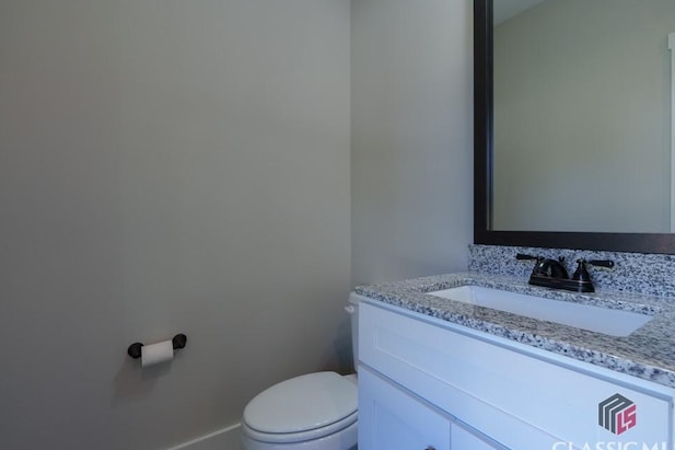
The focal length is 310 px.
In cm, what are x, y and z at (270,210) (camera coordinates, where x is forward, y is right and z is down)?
(159, -35, -7)

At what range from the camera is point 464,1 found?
1.29m

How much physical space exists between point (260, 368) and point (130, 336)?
2.03 ft

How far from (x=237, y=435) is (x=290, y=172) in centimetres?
134

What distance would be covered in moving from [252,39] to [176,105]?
0.52 metres

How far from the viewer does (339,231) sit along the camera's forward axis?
6.08 ft

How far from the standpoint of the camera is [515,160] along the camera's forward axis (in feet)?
3.76

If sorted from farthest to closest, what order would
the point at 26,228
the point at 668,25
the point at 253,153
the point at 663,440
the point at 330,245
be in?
the point at 330,245 → the point at 253,153 → the point at 26,228 → the point at 668,25 → the point at 663,440

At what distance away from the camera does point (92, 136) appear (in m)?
1.18

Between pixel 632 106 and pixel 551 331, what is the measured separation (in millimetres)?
782

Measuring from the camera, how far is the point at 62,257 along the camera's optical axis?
1.13 meters

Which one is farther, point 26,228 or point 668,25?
point 26,228

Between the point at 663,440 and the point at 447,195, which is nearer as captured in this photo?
the point at 663,440

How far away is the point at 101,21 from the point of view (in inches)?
47.2

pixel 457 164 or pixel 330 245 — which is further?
pixel 330 245

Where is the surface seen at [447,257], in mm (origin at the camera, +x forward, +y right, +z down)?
(1350, 487, 145)

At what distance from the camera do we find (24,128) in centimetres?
108

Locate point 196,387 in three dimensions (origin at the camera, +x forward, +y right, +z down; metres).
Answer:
(1.39, -0.64, 0.74)

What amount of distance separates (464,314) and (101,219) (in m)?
1.32

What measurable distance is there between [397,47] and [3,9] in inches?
60.8

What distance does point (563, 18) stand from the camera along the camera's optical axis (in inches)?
40.4

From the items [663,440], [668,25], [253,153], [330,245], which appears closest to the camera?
[663,440]

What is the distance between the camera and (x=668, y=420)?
1.31 ft
